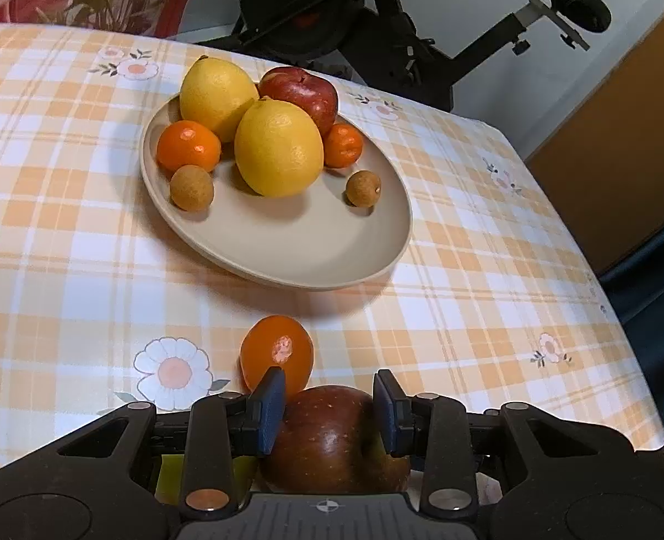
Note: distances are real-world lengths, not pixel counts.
**Pixel 209,488 is how far from pixel 568,25? Tell me briefly.**
Straight line: 119.4cm.

**Pixel 168,101 is how far from pixel 259,42? Tell me briefly.**
Straight line: 123.9cm.

**Pixel 347,468 is how far from pixel 1,267? Tell me briefly.**
Straight line: 19.9cm.

